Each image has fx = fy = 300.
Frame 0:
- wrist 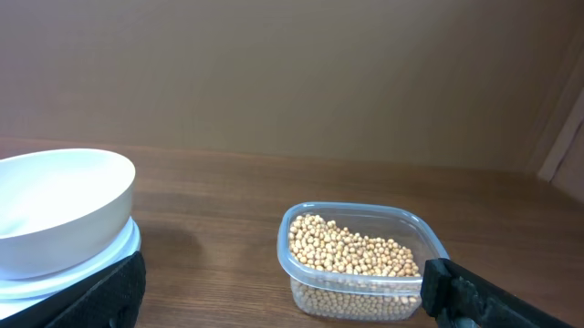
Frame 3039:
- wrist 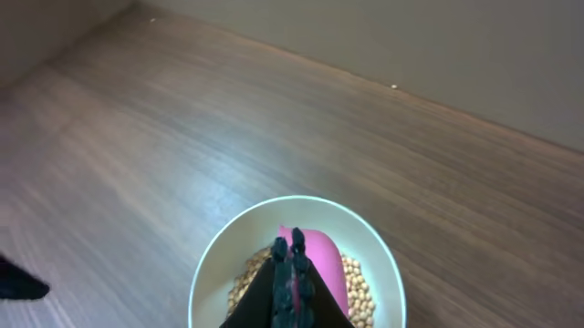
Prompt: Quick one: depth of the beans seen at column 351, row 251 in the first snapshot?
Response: 31.2 cm

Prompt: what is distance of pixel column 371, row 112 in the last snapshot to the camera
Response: 44.2 cm

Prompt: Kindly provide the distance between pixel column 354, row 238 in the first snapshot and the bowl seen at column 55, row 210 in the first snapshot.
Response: 35.0 cm

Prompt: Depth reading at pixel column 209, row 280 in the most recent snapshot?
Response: 25.9 cm

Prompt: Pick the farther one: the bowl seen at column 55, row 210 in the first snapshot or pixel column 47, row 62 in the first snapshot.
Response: pixel column 47, row 62 in the first snapshot

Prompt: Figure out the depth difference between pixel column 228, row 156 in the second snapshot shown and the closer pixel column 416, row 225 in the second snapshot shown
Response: 10.0 cm

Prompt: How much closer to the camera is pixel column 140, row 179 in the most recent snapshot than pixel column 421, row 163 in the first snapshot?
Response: 20.0 cm

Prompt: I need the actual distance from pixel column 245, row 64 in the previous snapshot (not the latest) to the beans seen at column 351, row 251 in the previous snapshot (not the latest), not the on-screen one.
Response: 40.5 cm

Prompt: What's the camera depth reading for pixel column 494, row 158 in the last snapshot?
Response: 37.1 cm

